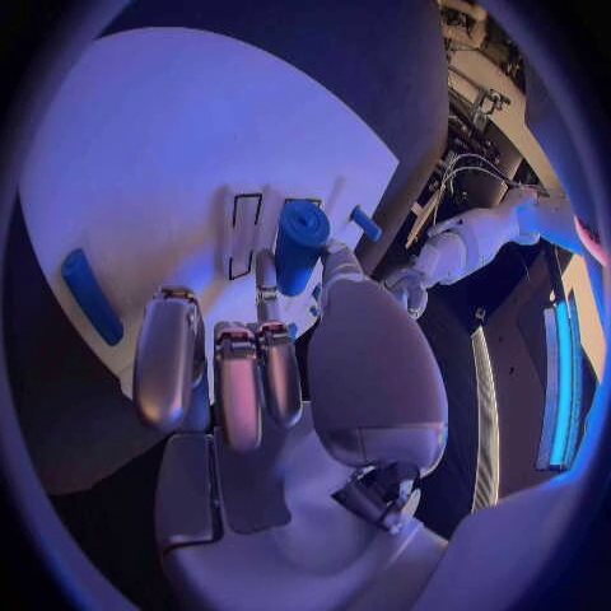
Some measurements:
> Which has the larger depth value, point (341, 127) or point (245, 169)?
Point (341, 127).
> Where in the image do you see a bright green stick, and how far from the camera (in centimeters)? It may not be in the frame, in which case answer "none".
none
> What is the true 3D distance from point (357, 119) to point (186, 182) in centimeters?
14.8 cm.
